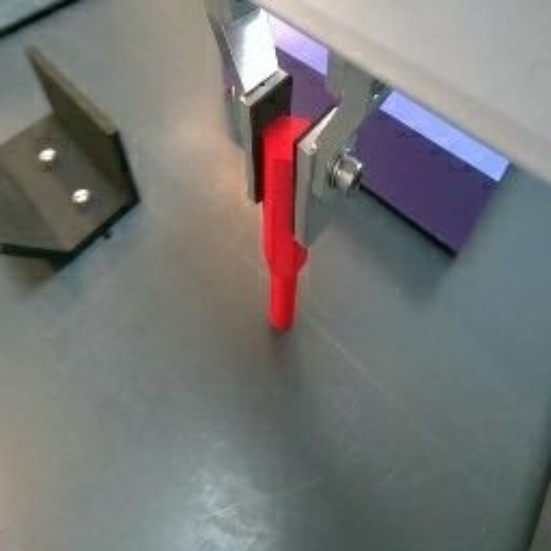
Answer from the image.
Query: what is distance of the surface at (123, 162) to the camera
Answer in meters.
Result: I'd say 0.23 meters.
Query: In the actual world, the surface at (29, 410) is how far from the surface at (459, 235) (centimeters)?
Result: 27 centimeters or so.
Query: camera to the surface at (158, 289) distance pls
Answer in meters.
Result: The surface at (158, 289) sits about 0.22 meters away.
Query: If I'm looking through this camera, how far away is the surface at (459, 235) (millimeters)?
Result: It's roughly 215 millimeters from the lens.
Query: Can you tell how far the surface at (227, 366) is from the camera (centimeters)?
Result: I'd say 19 centimeters.
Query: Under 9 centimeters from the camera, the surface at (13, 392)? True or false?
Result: false
